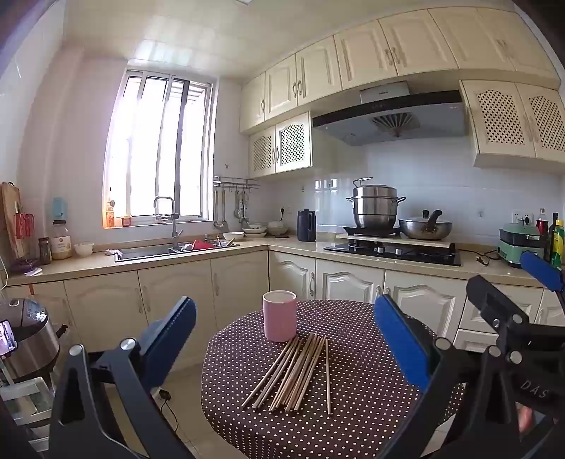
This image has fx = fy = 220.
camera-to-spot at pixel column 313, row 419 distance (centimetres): 25
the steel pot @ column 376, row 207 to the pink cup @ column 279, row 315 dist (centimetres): 93
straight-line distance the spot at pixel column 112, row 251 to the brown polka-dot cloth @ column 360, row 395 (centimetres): 150
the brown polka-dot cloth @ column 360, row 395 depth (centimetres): 29
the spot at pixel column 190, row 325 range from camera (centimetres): 10
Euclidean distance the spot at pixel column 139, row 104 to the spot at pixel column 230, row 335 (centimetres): 190
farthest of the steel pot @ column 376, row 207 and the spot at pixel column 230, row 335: steel pot @ column 376, row 207
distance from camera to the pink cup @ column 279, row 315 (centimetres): 49
